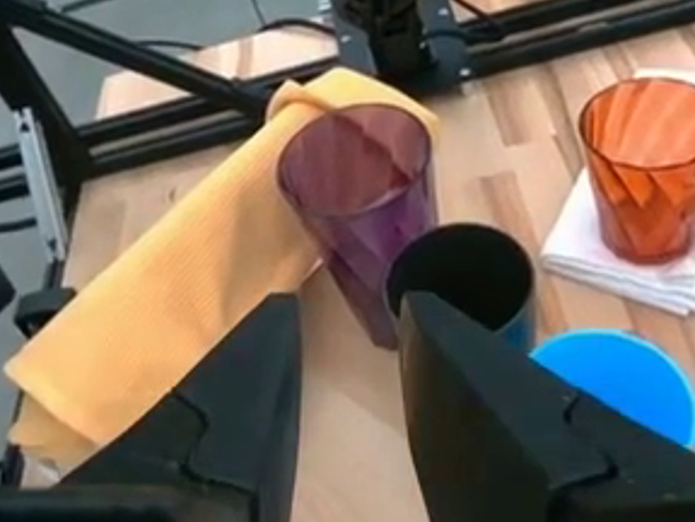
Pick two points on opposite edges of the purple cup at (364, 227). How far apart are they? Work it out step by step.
Real span ≈ 7.5 cm
Edge pixels: (323, 252), (433, 187)
Span in pixels = √((433 − 323)² + (252 − 187)²) = 128 px
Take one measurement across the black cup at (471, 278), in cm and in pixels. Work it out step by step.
Real span ≈ 7.4 cm
Edge pixels: (398, 258), (532, 296)
Span in pixels = √((532 − 398)² + (296 − 258)²) = 139 px
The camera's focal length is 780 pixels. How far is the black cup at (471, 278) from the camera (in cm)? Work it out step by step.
Distance = focal length × real span / span in pixels = 780 × 7.4 / 139 = 41.5 cm
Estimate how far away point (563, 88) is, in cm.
73.4
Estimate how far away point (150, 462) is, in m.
0.061
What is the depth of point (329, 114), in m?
0.510
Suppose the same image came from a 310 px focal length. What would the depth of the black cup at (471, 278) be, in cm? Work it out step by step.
Distance = focal length × real span / span in pixels = 310 × 7.4 / 139 = 16.5 cm
